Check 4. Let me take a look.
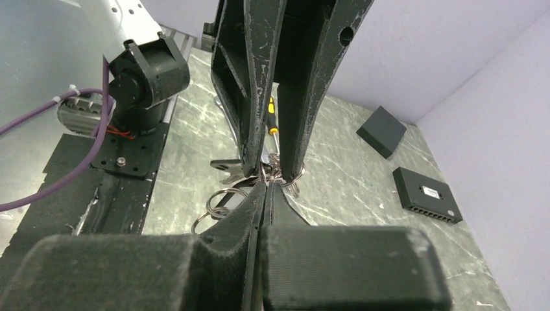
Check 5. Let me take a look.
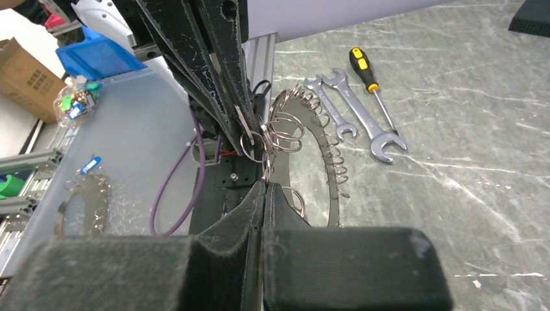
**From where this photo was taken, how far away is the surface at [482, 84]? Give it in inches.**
17.0 inches

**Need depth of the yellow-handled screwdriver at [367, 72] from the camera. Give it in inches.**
19.2 inches

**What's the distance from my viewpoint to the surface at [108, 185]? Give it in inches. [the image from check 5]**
21.8 inches

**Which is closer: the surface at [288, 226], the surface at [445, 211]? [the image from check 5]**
The surface at [288, 226]

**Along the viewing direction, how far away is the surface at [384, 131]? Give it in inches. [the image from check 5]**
17.0 inches

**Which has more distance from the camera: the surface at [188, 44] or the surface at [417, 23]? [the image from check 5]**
The surface at [417, 23]

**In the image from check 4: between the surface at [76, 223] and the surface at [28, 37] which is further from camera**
The surface at [28, 37]

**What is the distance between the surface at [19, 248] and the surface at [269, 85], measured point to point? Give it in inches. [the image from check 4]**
13.1 inches

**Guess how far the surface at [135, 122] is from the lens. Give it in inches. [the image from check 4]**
15.8 inches

